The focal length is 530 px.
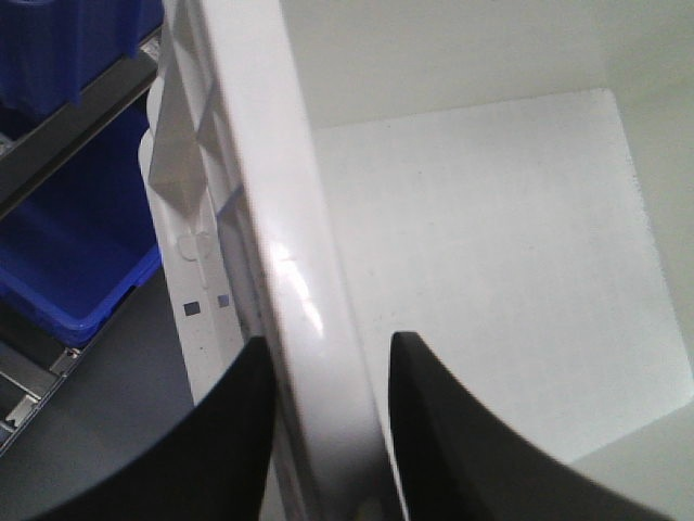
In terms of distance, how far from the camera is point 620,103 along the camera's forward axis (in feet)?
1.366

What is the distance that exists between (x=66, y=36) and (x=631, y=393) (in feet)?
1.529

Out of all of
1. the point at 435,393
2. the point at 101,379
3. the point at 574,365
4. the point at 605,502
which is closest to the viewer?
the point at 605,502

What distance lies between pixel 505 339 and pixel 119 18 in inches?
15.62

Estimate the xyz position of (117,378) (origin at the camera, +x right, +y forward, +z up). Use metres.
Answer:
(-0.439, 1.087, -0.286)

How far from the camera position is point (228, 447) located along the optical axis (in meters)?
0.075

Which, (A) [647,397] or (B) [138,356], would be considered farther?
(B) [138,356]

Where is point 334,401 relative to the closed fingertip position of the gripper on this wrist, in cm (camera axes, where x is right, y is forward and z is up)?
(-0.1, -2.6, 0.1)

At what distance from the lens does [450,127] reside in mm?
363

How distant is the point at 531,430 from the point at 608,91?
259mm

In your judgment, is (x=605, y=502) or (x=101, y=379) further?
(x=101, y=379)

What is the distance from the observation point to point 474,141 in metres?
0.368

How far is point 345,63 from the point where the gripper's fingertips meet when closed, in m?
0.153

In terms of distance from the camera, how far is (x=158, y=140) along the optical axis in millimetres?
267

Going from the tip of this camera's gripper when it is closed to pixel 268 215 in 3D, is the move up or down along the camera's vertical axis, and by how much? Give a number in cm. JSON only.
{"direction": "up", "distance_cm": 3.4}

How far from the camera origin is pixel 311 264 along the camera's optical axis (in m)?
0.099

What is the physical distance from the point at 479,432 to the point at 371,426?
22mm

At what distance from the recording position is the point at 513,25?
10.83 inches

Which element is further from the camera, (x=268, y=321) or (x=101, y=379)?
(x=101, y=379)

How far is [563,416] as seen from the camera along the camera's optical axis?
353mm

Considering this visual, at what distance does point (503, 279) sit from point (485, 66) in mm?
136

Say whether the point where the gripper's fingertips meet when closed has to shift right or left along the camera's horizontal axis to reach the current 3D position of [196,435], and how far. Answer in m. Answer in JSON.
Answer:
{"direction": "left", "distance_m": 0.020}

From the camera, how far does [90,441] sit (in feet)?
3.470

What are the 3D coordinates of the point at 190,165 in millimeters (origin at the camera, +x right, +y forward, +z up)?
(-82, 303, 40)

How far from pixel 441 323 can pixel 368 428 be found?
245mm

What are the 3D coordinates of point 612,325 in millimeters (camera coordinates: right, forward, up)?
(196, 385, -63)

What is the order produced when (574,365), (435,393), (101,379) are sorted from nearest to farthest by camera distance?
(435,393) < (574,365) < (101,379)
